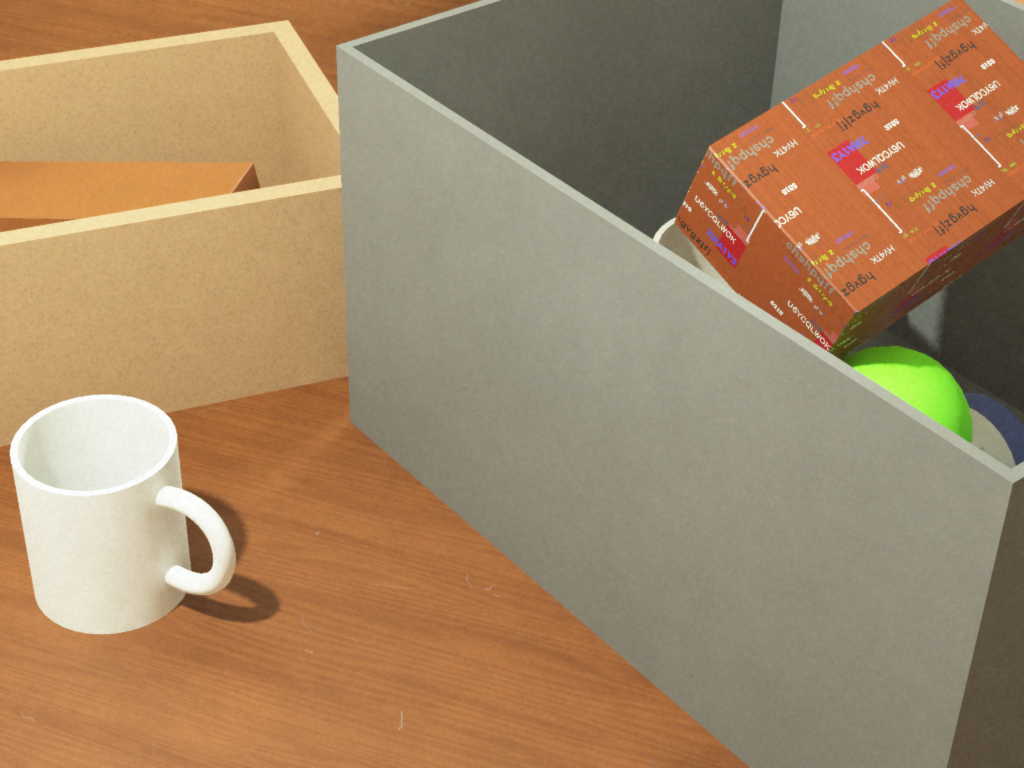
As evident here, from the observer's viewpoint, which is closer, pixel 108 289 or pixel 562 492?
pixel 562 492

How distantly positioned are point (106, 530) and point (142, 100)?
1.179 feet

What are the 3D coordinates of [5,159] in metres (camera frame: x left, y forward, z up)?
(0.296, 1.085, 0.131)

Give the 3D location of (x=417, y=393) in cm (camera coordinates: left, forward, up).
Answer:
(4.7, 92.2, -0.5)

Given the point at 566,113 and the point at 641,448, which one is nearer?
the point at 641,448

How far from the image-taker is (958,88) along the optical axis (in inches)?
32.96

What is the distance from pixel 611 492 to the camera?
0.812 m

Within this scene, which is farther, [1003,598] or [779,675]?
[779,675]

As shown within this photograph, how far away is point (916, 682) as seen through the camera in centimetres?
69.1

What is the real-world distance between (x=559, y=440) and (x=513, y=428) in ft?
0.116

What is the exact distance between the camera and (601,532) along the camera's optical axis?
2.725 ft

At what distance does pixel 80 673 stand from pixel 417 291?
0.235 meters

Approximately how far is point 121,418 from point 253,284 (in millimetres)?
128

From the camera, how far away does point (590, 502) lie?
32.64 inches

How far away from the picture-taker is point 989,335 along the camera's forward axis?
1.008m

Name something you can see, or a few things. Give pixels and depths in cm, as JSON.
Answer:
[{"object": "mug", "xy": [115, 531], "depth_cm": 82.6}]

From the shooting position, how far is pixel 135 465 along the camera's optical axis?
88.9 cm

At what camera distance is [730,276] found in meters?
0.837
